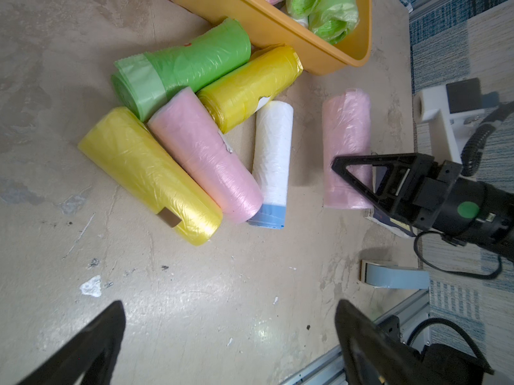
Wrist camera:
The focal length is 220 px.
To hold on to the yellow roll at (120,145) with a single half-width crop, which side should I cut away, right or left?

right

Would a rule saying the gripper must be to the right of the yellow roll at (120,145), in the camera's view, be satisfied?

yes

